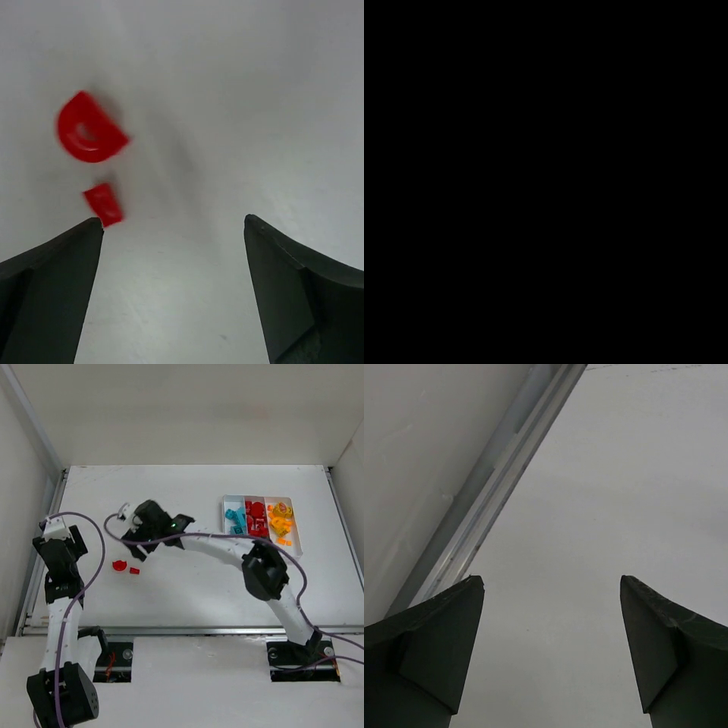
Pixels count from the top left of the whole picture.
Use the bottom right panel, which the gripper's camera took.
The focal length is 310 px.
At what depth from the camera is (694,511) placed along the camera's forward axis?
330 mm

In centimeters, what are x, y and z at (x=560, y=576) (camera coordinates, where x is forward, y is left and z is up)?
(31.6, -1.6, -3.2)

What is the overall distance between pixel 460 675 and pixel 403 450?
269 millimetres

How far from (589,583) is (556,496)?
0.109 m

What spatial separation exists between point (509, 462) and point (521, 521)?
10.3cm

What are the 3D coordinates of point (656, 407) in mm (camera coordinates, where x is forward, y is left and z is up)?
(397, -144, 181)

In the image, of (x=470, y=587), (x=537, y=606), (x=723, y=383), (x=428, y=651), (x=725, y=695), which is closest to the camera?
(x=725, y=695)

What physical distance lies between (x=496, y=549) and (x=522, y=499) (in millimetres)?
67

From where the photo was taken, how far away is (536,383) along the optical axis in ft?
1.741

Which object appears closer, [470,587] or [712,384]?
[470,587]

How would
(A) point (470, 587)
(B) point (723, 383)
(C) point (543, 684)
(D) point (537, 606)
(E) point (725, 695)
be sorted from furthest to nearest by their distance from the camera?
(B) point (723, 383) > (D) point (537, 606) > (C) point (543, 684) > (A) point (470, 587) > (E) point (725, 695)

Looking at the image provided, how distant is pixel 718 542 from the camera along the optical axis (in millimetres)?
313

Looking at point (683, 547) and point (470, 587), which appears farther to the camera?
point (683, 547)

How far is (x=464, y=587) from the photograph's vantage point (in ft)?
0.418

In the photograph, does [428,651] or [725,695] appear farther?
[428,651]

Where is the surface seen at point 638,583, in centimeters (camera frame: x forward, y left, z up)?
(12.6, -3.8, -1.6)

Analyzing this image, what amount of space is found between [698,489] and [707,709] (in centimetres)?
32.7

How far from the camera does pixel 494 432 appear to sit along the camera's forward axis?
0.477m

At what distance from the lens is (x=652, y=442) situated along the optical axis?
14.71 inches

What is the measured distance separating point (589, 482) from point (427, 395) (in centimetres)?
19.4

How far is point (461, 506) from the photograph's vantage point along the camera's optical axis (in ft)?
1.400

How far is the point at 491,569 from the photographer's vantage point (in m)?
0.328

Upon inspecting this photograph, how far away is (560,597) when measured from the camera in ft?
1.009
